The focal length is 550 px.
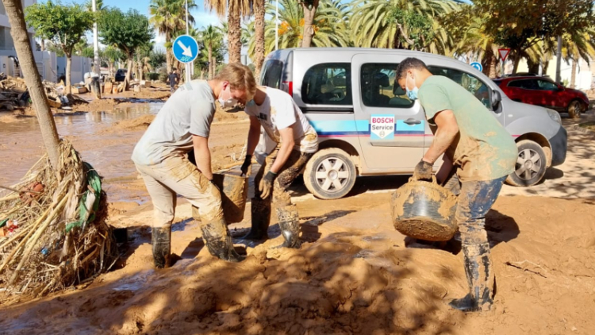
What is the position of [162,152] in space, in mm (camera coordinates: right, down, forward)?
(-1072, -117, 4420)

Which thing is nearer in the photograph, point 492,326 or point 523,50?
point 492,326

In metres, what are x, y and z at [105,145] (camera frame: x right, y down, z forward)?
(-4.57, -0.53, 13.38)

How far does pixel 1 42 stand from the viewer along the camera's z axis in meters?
46.1

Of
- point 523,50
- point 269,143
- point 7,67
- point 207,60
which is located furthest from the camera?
point 207,60

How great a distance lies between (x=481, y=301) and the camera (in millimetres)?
3853

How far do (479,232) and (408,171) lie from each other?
3779 mm

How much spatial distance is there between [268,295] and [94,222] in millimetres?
1776

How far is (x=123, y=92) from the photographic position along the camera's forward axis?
38606mm

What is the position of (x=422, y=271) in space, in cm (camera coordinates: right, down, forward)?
(100, 84, 437)

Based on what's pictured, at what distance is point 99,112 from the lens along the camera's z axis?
77.1 ft

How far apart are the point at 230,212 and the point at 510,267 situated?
8.22ft

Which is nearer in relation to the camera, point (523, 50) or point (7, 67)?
point (523, 50)

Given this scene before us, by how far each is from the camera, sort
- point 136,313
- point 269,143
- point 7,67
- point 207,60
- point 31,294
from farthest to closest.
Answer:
point 207,60, point 7,67, point 269,143, point 31,294, point 136,313

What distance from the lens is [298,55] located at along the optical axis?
23.7 feet

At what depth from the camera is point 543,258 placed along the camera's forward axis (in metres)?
4.89

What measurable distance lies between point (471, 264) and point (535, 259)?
1.29m

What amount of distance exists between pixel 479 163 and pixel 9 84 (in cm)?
2482

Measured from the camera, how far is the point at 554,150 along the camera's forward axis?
814cm

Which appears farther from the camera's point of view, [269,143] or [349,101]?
[349,101]

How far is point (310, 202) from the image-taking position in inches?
295

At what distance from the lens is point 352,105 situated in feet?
24.1

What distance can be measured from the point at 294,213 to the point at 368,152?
8.43ft
